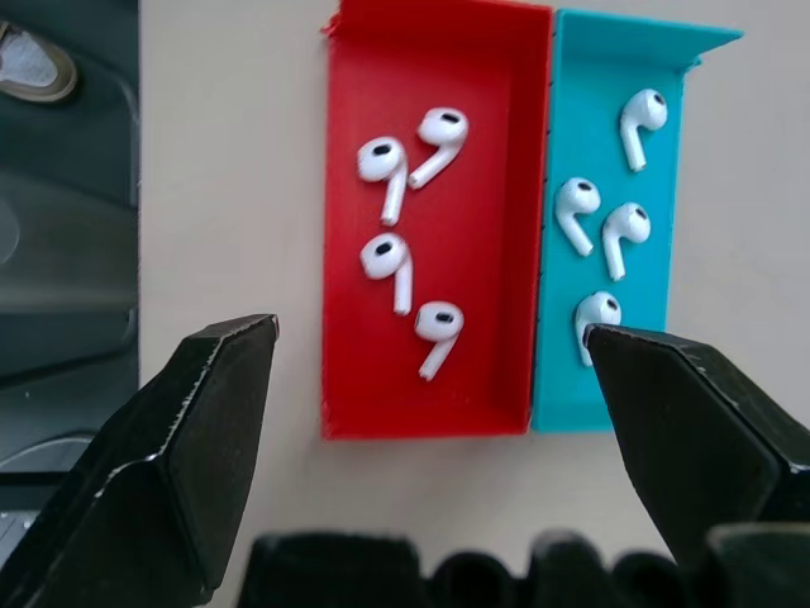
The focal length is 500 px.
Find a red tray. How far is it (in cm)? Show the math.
Position in the image: (406, 57)
Edge pixels: (325, 218), (539, 220)
Apparent span = sqrt((539 - 325)**2 + (220 - 218)**2) = 214 px
Actual span ~ 7.8 cm
Depth = focal length * actual span / apparent span = 500 * 7.8 / 214 = 18.2 cm
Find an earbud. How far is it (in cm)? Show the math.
Position in the image: (443, 127)
Edge pixels: (414, 188), (454, 109)
Apparent span = sqrt((454 - 414)**2 + (188 - 109)**2) = 89 px
Actual span ~ 3.2 cm
Depth = focal length * actual span / apparent span = 500 * 3.2 / 89 = 18.0 cm
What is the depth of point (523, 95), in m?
0.184
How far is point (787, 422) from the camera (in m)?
0.062
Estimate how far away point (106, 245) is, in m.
0.334
